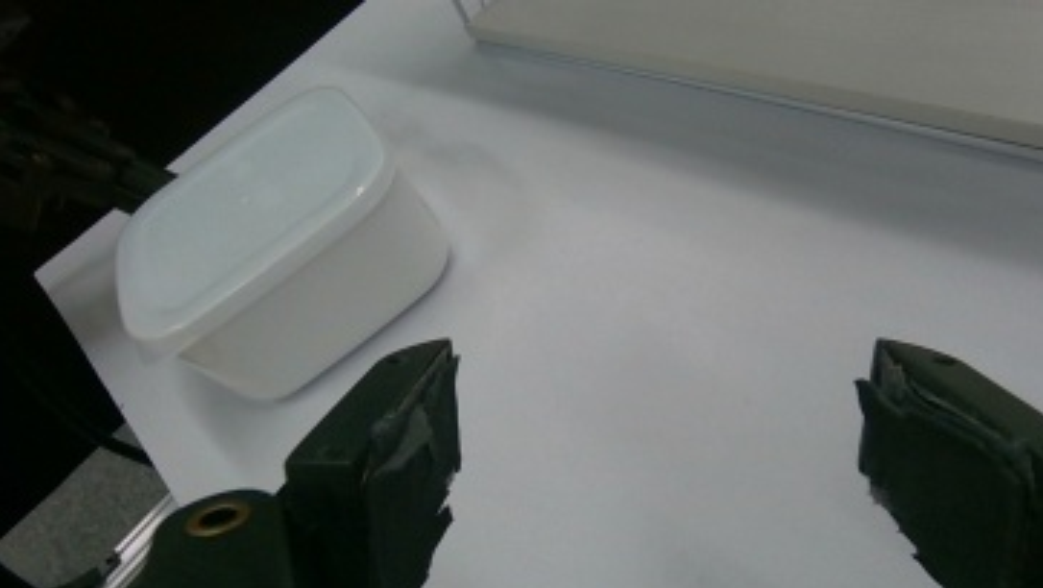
The container has a width of 11.2 cm.
